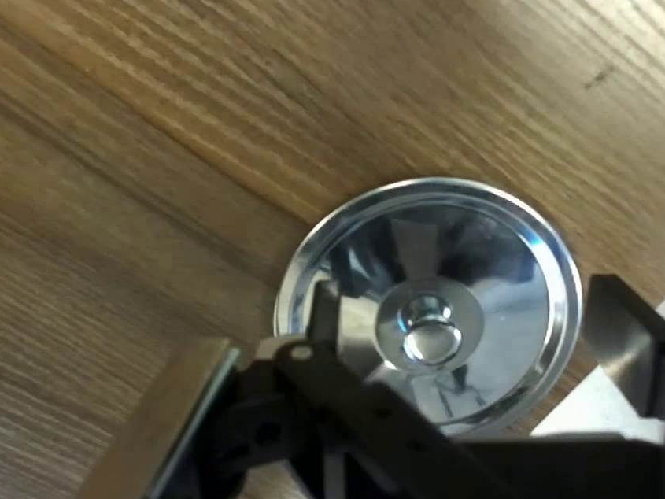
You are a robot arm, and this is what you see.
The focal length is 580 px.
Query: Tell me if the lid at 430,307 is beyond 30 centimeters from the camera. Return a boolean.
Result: False
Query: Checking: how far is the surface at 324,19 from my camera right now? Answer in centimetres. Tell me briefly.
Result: I'd estimate 15.3 centimeters.
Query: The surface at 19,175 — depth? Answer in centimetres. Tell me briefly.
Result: Somewhere near 17.2 centimeters.
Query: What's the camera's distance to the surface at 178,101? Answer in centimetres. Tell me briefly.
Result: Roughly 16.2 centimeters.
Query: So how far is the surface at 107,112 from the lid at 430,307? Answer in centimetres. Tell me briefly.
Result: Looks like 10.9 centimeters.
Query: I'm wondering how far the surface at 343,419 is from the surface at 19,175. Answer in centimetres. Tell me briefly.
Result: Close to 12.6 centimeters.
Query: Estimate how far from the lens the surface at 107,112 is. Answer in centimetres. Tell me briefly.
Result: It's roughly 16.4 centimeters from the lens.
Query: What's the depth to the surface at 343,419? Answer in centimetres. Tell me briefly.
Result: Roughly 10.0 centimeters from the viewpoint.
